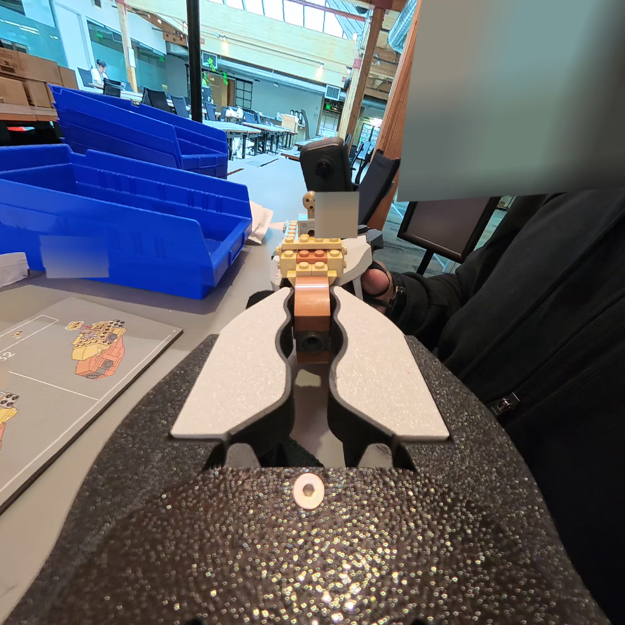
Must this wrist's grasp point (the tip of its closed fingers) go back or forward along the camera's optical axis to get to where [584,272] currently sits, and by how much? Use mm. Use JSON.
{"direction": "forward", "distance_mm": 37}

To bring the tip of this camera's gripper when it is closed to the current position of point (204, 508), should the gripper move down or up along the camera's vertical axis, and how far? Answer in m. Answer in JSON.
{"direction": "down", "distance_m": 0.046}

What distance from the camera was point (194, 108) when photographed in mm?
1224

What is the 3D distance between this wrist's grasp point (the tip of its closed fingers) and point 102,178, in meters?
0.481

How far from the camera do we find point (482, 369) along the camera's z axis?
0.227 meters

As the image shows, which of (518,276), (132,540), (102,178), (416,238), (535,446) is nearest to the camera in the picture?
(132,540)

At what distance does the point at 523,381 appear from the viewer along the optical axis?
0.633 feet

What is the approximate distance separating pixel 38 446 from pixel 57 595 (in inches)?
7.28

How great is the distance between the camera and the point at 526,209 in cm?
27.8

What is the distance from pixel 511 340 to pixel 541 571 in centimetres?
20.8

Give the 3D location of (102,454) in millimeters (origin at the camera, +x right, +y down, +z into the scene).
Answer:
(-47, 32, 59)

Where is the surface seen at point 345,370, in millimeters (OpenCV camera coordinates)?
(10, 18, 80)

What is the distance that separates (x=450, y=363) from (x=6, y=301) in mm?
444

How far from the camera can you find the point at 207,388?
0.074 metres

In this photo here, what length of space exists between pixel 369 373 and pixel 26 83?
2.902 metres

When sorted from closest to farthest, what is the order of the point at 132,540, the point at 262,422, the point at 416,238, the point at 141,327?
the point at 132,540 < the point at 262,422 < the point at 141,327 < the point at 416,238

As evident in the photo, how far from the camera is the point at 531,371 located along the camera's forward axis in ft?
0.623

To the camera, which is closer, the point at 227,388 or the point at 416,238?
the point at 227,388

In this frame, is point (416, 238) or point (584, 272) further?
point (416, 238)

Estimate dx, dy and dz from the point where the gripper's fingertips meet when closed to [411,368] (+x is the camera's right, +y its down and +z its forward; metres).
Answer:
(0.031, 0.028, -0.062)

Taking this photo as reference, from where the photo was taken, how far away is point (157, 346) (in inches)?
9.74

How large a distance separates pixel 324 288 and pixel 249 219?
0.376 m

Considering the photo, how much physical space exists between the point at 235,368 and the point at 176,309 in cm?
26.0

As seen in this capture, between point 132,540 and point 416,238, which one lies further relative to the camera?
point 416,238

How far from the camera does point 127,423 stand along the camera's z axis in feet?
0.212

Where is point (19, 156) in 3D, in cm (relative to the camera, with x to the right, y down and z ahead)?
(-37.8, -20.1, 33.8)

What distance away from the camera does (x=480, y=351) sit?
0.773ft
